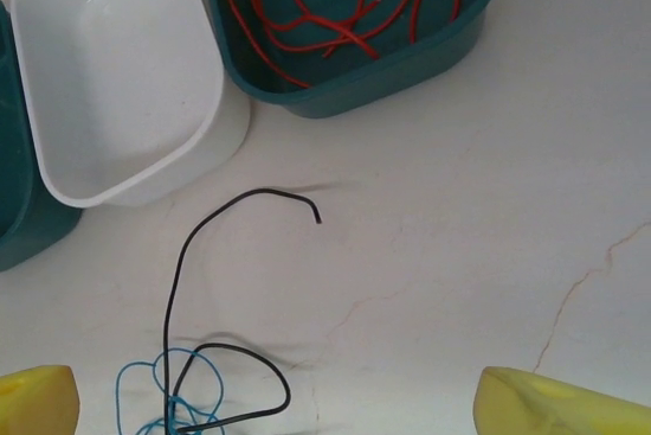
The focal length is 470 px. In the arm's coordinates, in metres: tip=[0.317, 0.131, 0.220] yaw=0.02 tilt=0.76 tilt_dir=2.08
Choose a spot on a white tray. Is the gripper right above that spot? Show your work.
White tray: pixel (108, 71)
Spot straight below the gripper: (413, 338)
Offset right in the picture ≈ -0.252 m
Offset up in the picture ≈ 0.225 m
Picture right, in the arm's axes = (cos(yaw), sin(yaw)) = (cos(0.02), sin(0.02)) = (1.000, 0.020)
Picture up, in the arm's axes = (-sin(yaw), cos(yaw)) = (-0.020, 1.000)
Move = offset right × picture right + offset up × picture up = -0.252 × (1.000, 0.020) + 0.225 × (-0.020, 1.000) = (-0.257, 0.220) m
Target = tip + move = (0.317, 0.131) + (-0.257, 0.220) = (0.060, 0.351) m
Length of the move = √((-0.257)² + 0.220²) = 0.338 m
Lined up (within 0.02 m)? 0.338 ≥ 0.02, so no
